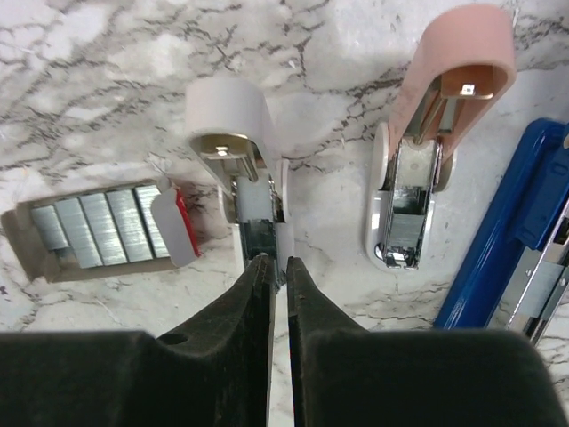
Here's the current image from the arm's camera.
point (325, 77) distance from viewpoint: 6.2 inches.
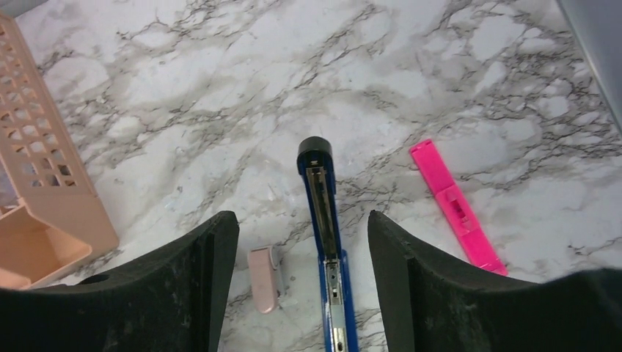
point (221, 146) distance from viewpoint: 14.4 inches.
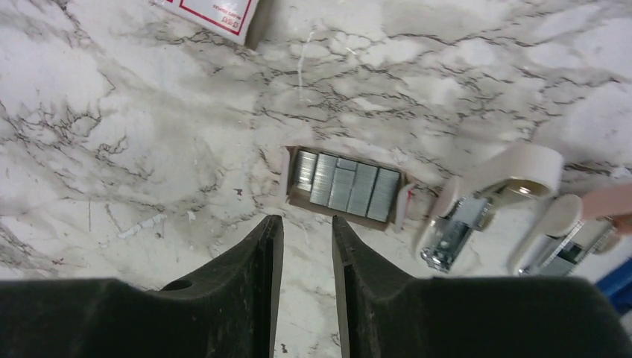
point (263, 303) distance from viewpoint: 3.8 inches.
